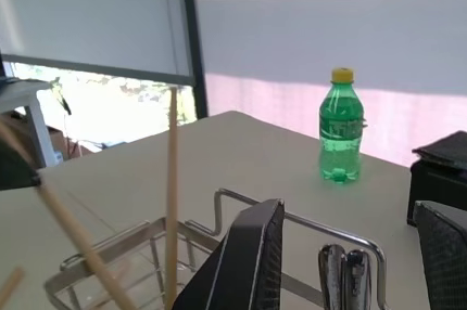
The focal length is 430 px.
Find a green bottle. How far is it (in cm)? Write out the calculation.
Location: (340, 108)
Opposite edges: (341, 68), (341, 181)
Span in the image = 181 − 68 = 113 px
Real span ≈ 16.4 cm
Depth = focal length × real span / span in the image = 430 × 16.4 / 113 = 62.4 cm
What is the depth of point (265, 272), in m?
0.073
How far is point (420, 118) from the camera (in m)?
0.903
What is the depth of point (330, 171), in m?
0.646
